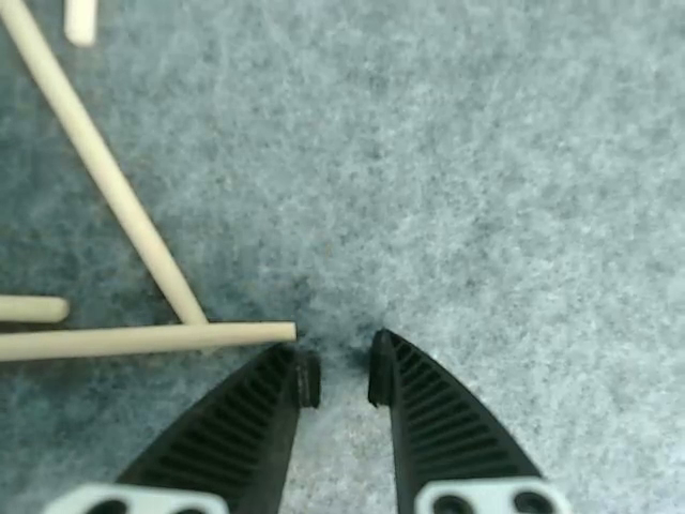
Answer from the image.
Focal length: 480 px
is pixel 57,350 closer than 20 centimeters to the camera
yes
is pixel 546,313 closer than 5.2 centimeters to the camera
no
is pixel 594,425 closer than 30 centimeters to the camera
yes
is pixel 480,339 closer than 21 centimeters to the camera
yes
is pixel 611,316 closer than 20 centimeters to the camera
yes
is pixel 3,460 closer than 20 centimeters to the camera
yes
